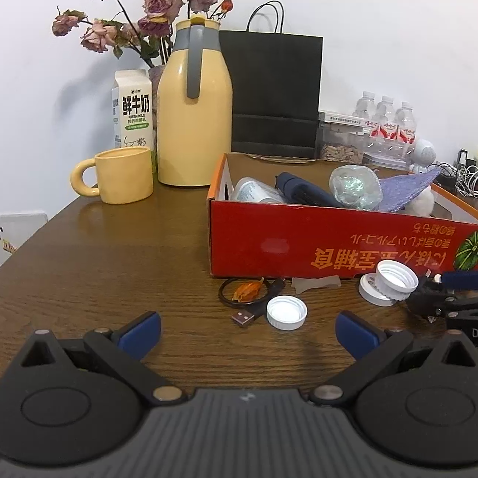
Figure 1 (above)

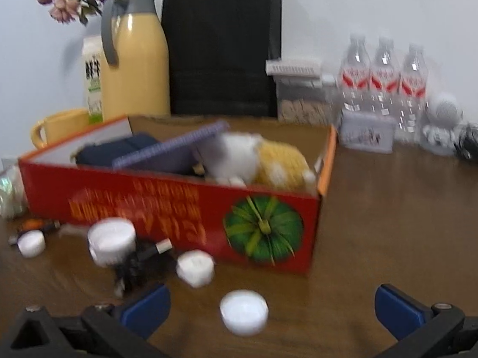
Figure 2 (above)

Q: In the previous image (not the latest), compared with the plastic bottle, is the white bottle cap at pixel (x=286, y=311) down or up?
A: down
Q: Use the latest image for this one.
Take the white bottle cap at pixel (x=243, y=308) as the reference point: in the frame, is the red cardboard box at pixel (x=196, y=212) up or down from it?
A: up
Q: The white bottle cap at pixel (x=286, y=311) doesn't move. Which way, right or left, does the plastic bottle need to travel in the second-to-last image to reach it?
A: left
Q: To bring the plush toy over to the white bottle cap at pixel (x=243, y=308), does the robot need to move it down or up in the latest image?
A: down
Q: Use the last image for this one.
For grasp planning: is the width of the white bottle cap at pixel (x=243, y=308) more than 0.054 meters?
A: no
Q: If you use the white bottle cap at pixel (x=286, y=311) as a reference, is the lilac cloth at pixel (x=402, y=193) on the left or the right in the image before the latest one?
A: right
